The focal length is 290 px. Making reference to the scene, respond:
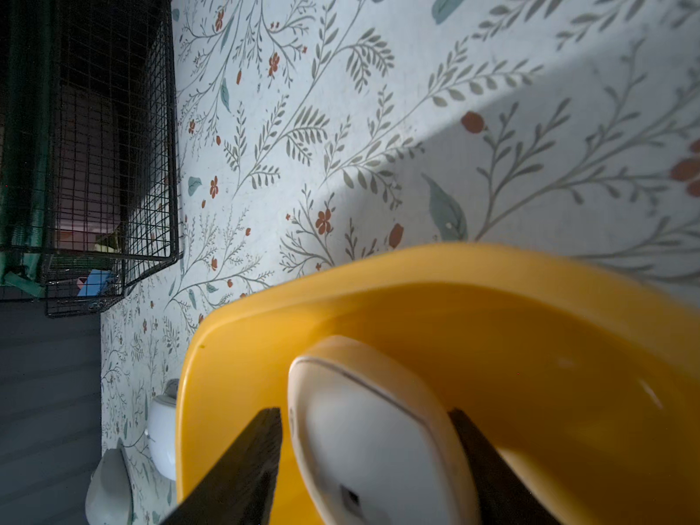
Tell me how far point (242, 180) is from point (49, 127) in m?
0.20

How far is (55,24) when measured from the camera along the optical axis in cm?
28.5

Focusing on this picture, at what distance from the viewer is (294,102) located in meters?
0.18

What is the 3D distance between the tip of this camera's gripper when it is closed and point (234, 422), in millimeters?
59

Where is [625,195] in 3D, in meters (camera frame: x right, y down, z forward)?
(0.076, -0.017, 0.077)

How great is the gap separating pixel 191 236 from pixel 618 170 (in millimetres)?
303

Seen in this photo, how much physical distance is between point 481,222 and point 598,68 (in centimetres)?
5.1

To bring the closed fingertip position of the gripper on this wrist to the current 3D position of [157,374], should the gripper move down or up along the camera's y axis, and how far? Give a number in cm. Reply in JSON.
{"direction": "down", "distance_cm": 7.0}

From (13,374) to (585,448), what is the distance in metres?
0.77

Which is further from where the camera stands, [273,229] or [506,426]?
[273,229]

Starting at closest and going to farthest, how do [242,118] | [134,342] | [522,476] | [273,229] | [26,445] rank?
[522,476]
[273,229]
[242,118]
[134,342]
[26,445]

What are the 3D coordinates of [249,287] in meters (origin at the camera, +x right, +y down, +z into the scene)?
(-0.070, 0.016, 0.212)

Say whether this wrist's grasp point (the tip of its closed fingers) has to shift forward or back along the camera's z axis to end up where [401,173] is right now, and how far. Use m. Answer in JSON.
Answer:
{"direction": "forward", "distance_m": 0.030}

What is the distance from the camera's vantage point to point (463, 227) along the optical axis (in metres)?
0.11

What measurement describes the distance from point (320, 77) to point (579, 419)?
0.18 metres

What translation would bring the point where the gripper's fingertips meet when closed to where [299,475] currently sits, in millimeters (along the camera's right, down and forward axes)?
(-28, 41, 40)

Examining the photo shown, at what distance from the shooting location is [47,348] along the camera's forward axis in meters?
0.55

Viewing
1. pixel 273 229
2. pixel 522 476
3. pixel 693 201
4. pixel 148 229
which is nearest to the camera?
pixel 693 201

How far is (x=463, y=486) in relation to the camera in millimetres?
66

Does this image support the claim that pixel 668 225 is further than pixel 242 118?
No

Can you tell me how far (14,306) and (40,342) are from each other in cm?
6.9

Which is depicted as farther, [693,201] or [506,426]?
[506,426]

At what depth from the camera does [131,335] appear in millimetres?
423

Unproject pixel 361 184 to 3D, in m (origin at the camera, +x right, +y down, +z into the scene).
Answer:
(0.006, -0.035, 0.142)

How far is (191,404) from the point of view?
0.367 feet

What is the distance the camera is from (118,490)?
40.8cm

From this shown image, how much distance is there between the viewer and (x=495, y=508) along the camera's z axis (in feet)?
0.21
